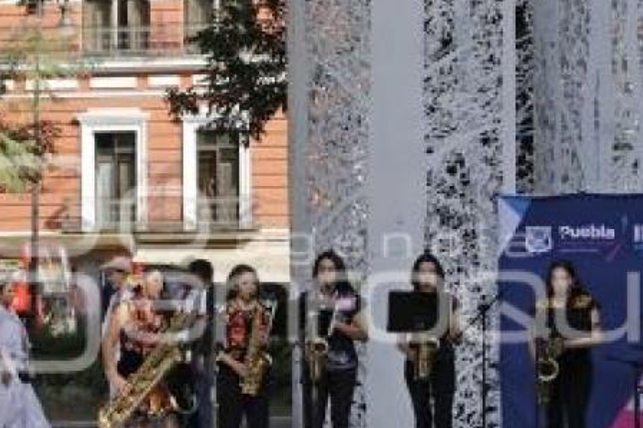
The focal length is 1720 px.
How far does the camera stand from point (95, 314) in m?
29.8

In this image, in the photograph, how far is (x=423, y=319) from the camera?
42.3ft

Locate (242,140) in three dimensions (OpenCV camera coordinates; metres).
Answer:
(-1.24, -1.15, 27.08)

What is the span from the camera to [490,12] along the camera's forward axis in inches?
647

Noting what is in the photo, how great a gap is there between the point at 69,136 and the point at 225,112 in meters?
20.9

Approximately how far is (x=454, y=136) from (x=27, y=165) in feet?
36.6

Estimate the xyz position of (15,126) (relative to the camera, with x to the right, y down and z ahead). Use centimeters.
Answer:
(-524, -149, 2926)

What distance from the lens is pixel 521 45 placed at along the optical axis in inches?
694

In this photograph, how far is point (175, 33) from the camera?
45.8 metres

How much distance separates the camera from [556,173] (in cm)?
1715

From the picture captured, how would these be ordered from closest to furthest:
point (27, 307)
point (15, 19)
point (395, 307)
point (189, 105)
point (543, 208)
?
point (395, 307) < point (543, 208) < point (189, 105) < point (27, 307) < point (15, 19)

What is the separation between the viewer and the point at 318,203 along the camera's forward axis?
16687 millimetres

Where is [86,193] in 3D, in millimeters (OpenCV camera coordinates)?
(-6354, -544, 46338)

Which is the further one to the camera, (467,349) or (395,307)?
(467,349)

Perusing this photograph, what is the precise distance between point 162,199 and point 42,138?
55.2ft

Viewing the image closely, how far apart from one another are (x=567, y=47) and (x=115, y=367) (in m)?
6.11

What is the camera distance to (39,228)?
4544 centimetres

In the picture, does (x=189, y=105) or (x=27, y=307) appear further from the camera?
(x=27, y=307)

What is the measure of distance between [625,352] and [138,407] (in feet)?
15.5

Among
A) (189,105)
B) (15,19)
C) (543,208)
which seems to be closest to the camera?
(543,208)

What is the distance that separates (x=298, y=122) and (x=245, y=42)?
8949 mm

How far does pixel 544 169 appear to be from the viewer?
1748 cm
